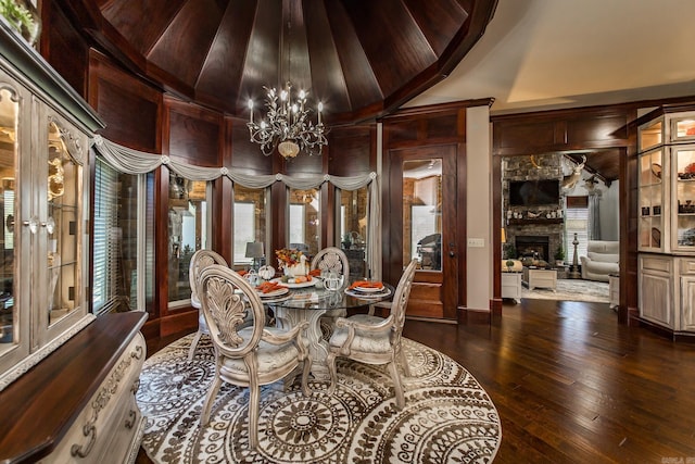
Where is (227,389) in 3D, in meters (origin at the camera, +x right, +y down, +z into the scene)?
(-0.98, 1.29, 2.33)

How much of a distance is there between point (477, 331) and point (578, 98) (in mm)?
3400

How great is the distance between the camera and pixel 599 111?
402cm

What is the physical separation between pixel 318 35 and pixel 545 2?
2.41 metres

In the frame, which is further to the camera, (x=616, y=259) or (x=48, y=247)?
(x=616, y=259)

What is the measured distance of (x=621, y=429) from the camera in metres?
1.87

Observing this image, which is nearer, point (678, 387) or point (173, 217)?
point (678, 387)

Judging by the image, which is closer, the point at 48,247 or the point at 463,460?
the point at 48,247

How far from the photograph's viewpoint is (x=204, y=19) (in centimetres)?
314

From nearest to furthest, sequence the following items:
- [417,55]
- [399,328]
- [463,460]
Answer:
[463,460] < [399,328] < [417,55]

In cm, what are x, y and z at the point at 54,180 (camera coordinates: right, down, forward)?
(-142, -25, 138)

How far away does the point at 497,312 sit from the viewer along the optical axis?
4340 millimetres

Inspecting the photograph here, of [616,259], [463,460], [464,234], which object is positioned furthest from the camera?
[616,259]

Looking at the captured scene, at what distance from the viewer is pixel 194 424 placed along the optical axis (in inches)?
74.8

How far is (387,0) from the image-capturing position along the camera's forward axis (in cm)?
294

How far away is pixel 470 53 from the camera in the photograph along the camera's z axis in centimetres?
292

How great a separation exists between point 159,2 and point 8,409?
349 cm

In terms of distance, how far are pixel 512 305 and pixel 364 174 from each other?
339cm

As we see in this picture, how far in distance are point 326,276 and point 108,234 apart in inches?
95.8

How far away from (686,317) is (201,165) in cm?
625

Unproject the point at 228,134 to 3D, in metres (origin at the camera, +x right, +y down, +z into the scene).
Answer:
(-1.75, -1.44, 4.18)

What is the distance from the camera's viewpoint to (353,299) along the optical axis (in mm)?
2311

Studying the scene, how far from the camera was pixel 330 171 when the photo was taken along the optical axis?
15.3ft
